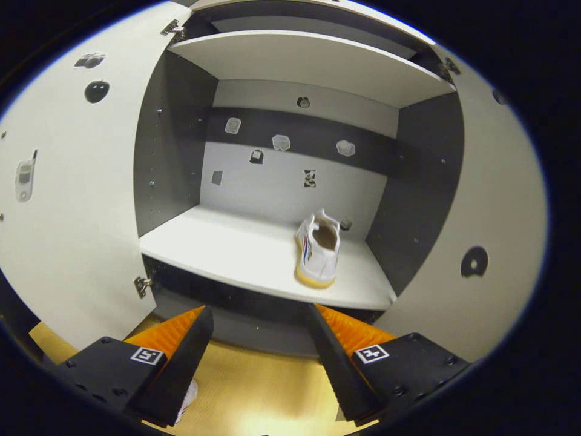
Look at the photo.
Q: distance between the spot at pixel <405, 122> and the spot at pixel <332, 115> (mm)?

About 188 mm.

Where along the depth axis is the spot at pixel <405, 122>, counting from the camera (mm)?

About 345 mm.

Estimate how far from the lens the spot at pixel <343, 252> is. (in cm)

About 41.0 cm.

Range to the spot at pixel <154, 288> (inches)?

About 13.3 in.

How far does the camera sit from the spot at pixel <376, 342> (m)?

About 0.078 m.

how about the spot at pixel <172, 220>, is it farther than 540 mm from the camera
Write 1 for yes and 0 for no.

0

